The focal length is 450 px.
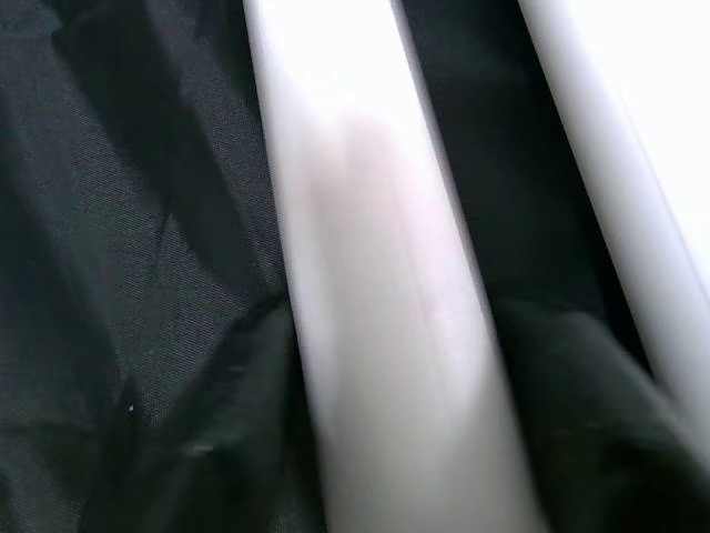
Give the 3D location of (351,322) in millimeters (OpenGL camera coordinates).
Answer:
(-1, -10, -76)

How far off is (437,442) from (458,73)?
8.3cm

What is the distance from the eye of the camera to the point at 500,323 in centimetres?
7.7

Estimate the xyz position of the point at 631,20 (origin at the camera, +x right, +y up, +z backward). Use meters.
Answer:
(0.054, 0.047, -0.087)

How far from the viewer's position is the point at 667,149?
7.9 cm

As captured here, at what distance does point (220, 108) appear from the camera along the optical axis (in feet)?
0.363

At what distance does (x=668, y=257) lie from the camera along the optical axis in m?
0.078

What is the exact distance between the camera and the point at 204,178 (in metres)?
0.106

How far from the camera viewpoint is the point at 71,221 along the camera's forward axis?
0.356 ft

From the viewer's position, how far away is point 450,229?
0.084 metres

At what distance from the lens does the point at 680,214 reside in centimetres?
7.8

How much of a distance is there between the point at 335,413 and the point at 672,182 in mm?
71

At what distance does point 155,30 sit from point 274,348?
99mm

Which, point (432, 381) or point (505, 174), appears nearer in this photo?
point (432, 381)

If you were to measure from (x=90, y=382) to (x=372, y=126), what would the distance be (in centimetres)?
8.0

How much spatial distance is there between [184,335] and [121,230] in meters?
0.031

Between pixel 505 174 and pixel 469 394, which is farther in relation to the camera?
pixel 505 174

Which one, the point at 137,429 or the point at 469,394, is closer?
the point at 469,394

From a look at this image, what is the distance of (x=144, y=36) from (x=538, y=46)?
0.331ft

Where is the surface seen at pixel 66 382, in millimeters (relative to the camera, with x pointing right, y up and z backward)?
(-63, -26, -96)

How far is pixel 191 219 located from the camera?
0.104m
